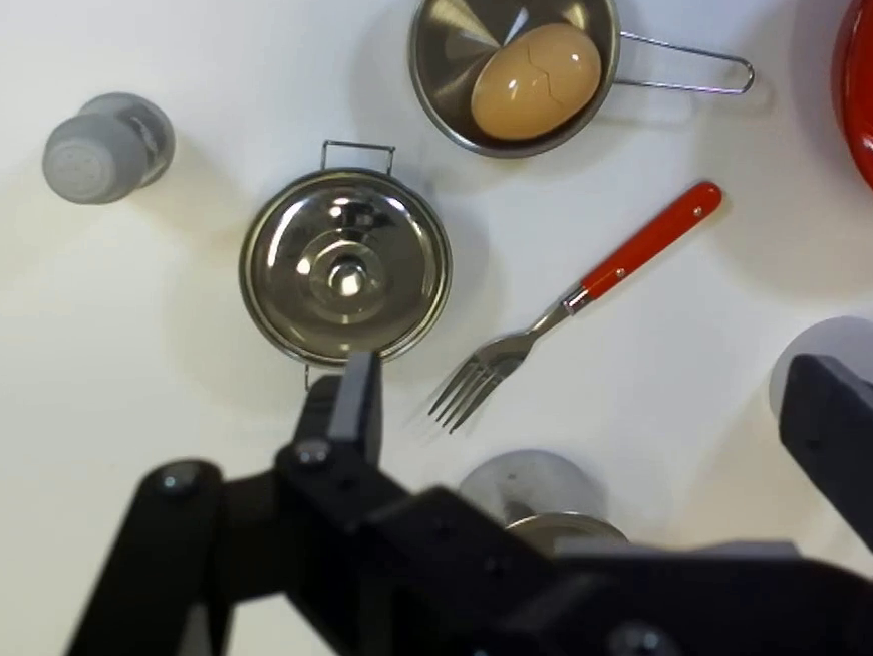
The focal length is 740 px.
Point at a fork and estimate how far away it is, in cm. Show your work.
Location: (574, 299)
Edge pixels: (434, 417), (711, 182)
Size in the image = sqrt((711 - 434)**2 + (417 - 182)**2) = 363 px
True size ~ 19.5 cm
Distance = focal length * true size / size in the image = 740 * 19.5 / 363 = 39.8 cm
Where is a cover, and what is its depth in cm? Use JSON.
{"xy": [345, 265], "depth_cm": 34.6}
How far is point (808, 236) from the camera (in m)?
0.41
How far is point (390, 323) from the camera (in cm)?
35.7
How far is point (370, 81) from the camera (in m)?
0.35
